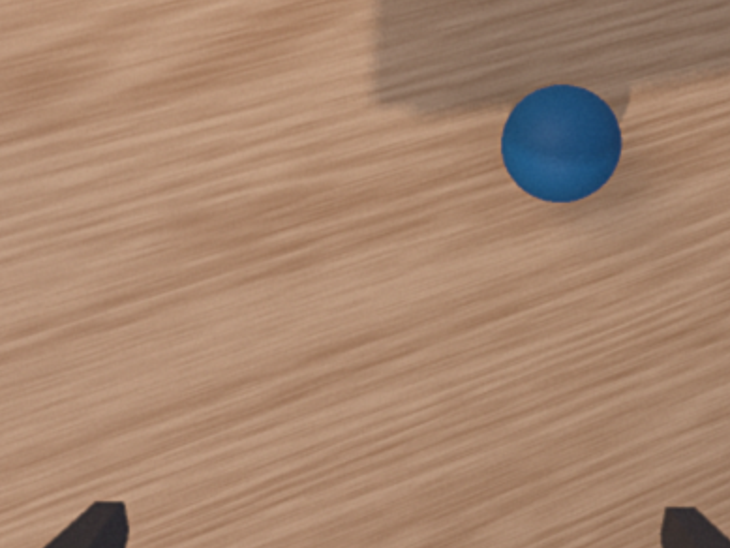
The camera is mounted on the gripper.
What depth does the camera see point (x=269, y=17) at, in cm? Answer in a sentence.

From where the picture was taken, point (x=269, y=17) is about 22.9 cm away.

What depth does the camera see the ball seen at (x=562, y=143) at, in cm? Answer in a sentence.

From where the picture was taken, the ball seen at (x=562, y=143) is about 22.8 cm away.

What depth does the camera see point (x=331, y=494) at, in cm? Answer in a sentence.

From where the picture was taken, point (x=331, y=494) is about 29.5 cm away.

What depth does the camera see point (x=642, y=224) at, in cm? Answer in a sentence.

From where the picture was taken, point (x=642, y=224) is about 29.0 cm away.

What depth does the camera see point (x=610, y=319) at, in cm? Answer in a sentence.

From where the picture was taken, point (x=610, y=319) is about 30.2 cm away.

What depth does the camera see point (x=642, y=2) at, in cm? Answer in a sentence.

From where the picture was taken, point (x=642, y=2) is about 25.8 cm away.

